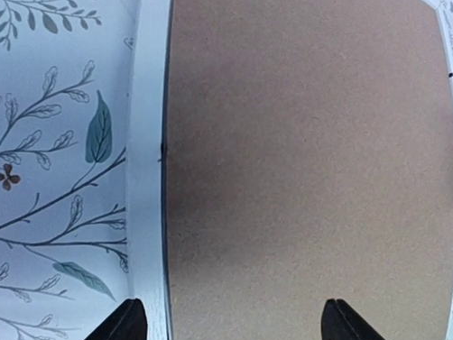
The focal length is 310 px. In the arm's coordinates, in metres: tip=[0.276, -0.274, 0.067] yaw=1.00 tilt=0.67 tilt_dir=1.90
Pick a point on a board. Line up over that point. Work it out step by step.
Board: at (309, 129)
Where the gripper would land: (185, 273)
Gap right in the picture ≈ 0.075 m
Gap up in the picture ≈ 0.076 m
Picture right, in the arm's axes = (cos(yaw), sin(yaw)) = (cos(1.00), sin(1.00)) = (0.540, 0.841)
Picture up, in the arm's axes = (-sin(yaw), cos(yaw)) = (-0.841, 0.540)
Move = gap right · picture right + gap up · picture up = 0.075 · (0.540, 0.841) + 0.076 · (-0.841, 0.540) = (-0.023, 0.104) m
Goal = tip + move = (0.276, -0.274) + (-0.023, 0.104) = (0.253, -0.170) m
Length of the move = √((-0.023)² + 0.104²) = 0.107 m
Lined up already (within 0.02 m)? 0.107 ≥ 0.02, so no
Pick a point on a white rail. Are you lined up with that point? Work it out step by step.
White rail: at (149, 174)
Where the gripper would land: (185, 273)
Gap right in the picture ≈ -0.016 m
Gap up in the picture ≈ 0.048 m
Picture right, in the arm's axes = (cos(yaw), sin(yaw)) = (cos(1.00), sin(1.00)) = (0.540, 0.841)
Picture up, in the arm's axes = (-sin(yaw), cos(yaw)) = (-0.841, 0.540)
Move = gap right · picture right + gap up · picture up = -0.016 · (0.540, 0.841) + 0.048 · (-0.841, 0.540) = (-0.049, 0.012) m
Goal = tip + move = (0.276, -0.274) + (-0.049, 0.012) = (0.227, -0.262) m
Length of the move = √((-0.049)² + 0.012²) = 0.050 m
Lined up (within 0.02 m)? 0.050 ≥ 0.02, so no
